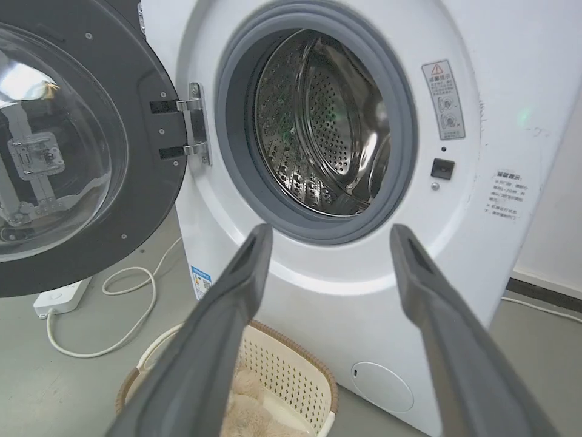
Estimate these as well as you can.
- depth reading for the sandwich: Not in the image.
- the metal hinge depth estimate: 52.2 centimeters.
